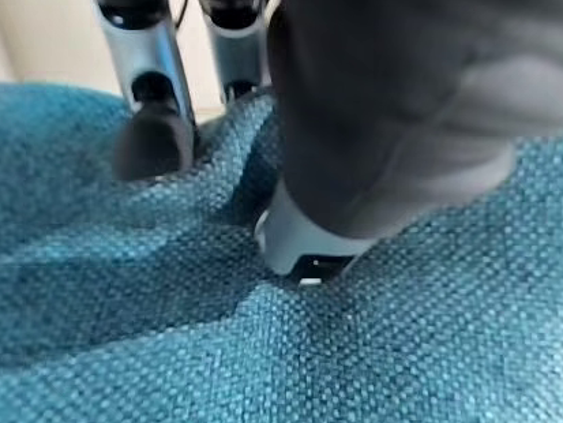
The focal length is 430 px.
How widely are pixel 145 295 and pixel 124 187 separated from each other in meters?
0.032

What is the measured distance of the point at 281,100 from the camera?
71 millimetres

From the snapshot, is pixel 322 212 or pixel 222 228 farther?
pixel 222 228

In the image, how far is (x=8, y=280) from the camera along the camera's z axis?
0.407 feet

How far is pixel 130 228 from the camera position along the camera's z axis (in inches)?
4.83

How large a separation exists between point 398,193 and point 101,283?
9.0 centimetres

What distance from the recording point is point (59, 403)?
105 millimetres

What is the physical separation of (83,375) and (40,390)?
11mm

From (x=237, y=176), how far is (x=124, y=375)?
0.203ft

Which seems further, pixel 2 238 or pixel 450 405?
pixel 2 238

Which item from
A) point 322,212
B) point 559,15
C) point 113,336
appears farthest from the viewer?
point 113,336

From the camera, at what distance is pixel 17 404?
10.5 centimetres

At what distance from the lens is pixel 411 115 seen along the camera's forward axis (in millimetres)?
56

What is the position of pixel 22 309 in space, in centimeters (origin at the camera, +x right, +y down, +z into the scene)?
(-7.3, 2.8, 12.0)

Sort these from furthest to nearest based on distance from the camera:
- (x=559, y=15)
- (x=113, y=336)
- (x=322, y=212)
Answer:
(x=113, y=336)
(x=322, y=212)
(x=559, y=15)

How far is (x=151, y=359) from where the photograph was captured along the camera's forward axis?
11.0 centimetres

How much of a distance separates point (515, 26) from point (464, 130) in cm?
1.3

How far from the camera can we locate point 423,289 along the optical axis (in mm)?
112

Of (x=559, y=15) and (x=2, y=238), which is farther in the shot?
(x=2, y=238)

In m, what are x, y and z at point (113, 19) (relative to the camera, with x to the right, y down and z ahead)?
(-0.043, -0.048, 0.119)

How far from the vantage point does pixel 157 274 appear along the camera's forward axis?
12.2 centimetres

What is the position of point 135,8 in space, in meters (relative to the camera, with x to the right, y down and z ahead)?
(-0.037, -0.050, 0.117)

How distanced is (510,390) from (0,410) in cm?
12.7
